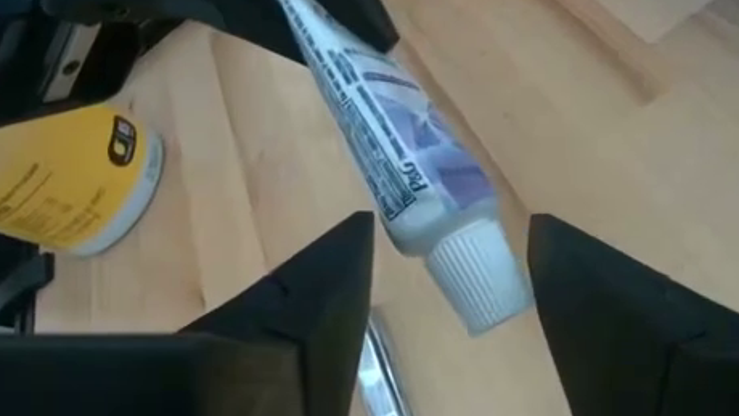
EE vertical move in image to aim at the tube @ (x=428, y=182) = up
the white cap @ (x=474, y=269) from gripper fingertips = 1.2 cm
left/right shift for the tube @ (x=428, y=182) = 0.7 cm to the left
